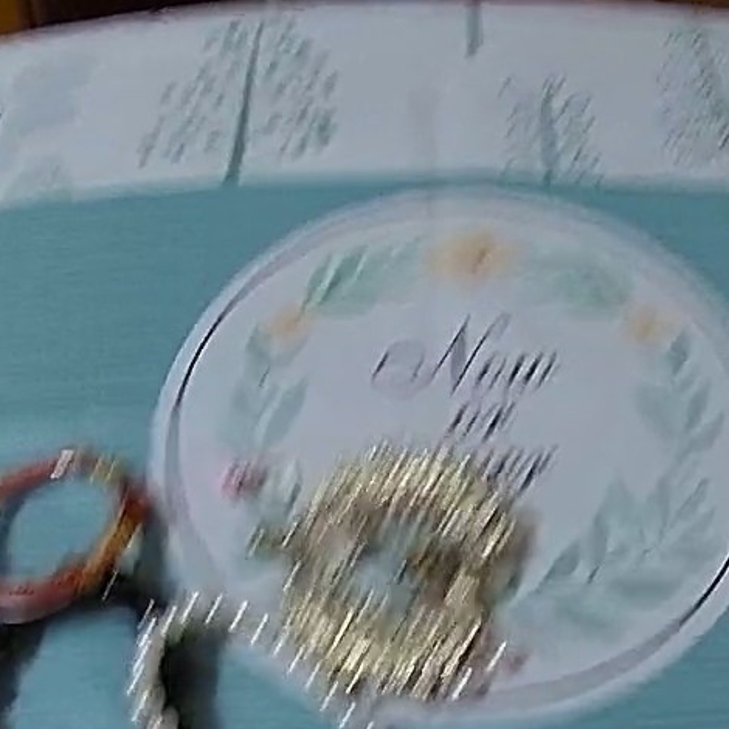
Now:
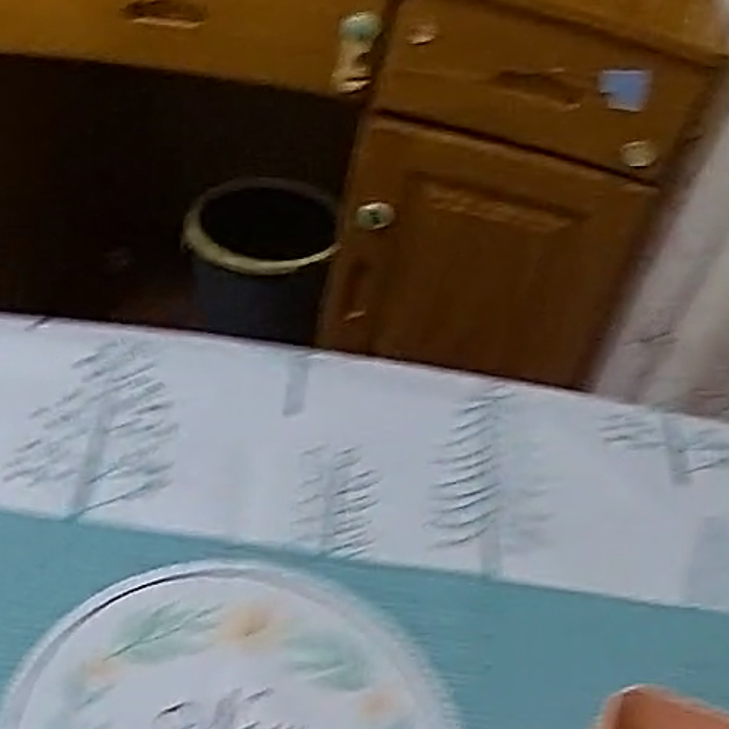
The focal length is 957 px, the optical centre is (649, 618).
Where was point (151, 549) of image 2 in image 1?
[331, 197]
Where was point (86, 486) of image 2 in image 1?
[238, 150]
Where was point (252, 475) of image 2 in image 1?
[441, 111]
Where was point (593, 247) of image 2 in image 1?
out of view
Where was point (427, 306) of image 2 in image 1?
hidden
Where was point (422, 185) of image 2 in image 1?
out of view
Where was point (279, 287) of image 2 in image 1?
hidden
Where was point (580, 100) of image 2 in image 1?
out of view
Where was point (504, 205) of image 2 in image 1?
out of view
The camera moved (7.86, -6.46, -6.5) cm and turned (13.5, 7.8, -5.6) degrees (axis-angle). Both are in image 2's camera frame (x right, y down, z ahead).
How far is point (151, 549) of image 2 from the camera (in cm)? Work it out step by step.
Same point in image 1: (331, 197)
Lens distortion: too large to triangulate
Estimated depth ~ 40.5 cm
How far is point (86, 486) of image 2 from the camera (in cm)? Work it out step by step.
Same point in image 1: (238, 150)
Lens distortion: too large to triangulate
Estimated depth ~ 40.8 cm
